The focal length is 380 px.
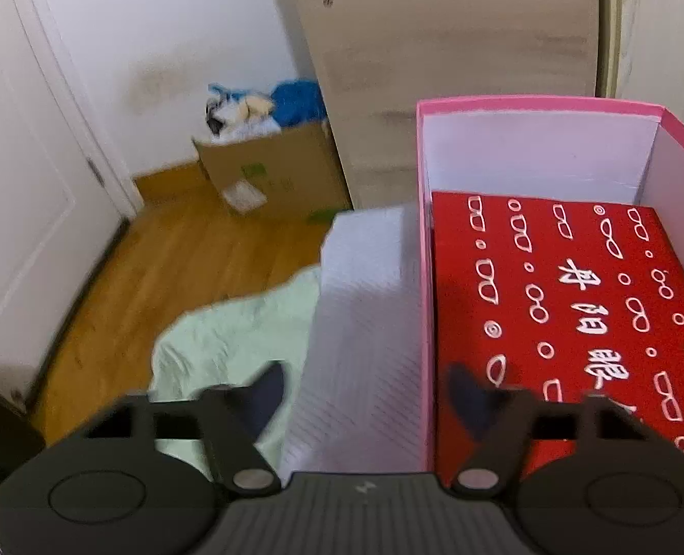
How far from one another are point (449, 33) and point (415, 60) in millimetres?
71

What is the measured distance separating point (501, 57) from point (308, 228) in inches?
23.20

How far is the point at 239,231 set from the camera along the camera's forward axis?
99.7cm

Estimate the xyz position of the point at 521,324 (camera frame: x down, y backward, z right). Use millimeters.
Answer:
(27, -203, 103)

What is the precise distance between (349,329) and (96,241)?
1.17 meters

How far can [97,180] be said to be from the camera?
3.553ft

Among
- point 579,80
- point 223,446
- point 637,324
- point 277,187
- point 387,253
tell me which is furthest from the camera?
point 277,187

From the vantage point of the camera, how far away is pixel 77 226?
1004mm

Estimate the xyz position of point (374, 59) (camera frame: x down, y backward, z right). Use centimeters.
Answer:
(-34.2, -53.0, 4.6)

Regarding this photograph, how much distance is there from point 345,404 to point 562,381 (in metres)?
0.13

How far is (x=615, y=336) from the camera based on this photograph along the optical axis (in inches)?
7.28

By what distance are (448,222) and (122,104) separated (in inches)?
47.28

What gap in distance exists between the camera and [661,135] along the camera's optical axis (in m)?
0.20

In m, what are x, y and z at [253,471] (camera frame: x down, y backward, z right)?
(0.035, -0.061, -0.016)

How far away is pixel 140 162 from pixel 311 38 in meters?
0.93

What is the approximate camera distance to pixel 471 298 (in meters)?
0.22

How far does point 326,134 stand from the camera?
72.1cm

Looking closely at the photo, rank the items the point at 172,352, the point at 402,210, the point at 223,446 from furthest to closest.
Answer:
1. the point at 172,352
2. the point at 402,210
3. the point at 223,446

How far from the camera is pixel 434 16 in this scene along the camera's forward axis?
1.509 feet

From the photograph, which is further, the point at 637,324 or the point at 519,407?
the point at 637,324

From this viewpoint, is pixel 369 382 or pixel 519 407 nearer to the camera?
pixel 519 407

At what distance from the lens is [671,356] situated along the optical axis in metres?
0.17

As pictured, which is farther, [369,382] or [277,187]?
[277,187]
